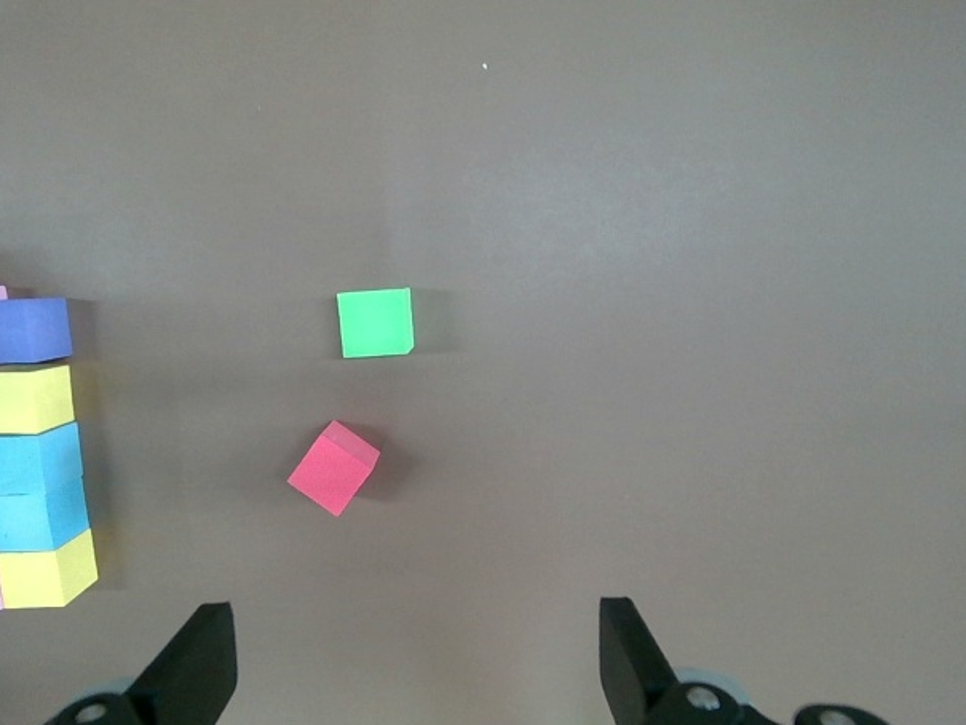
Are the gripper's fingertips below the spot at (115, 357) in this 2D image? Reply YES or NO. YES
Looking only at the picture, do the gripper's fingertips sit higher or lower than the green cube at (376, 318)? Lower
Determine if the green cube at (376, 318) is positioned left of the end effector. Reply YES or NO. YES
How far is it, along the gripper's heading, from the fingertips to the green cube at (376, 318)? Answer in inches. About 16.3 in
